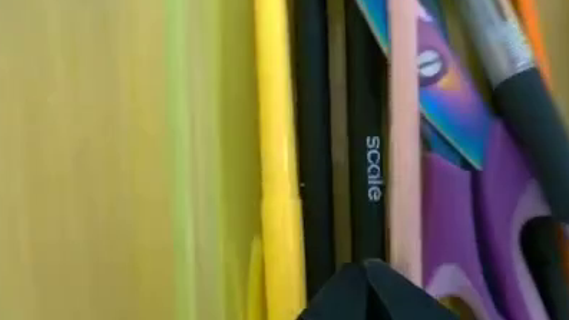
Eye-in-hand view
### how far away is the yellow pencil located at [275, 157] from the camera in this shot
11.6 centimetres

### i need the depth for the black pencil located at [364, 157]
11.9 centimetres

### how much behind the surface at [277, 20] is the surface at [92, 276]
2.1 centimetres

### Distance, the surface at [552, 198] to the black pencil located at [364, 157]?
4.8 centimetres

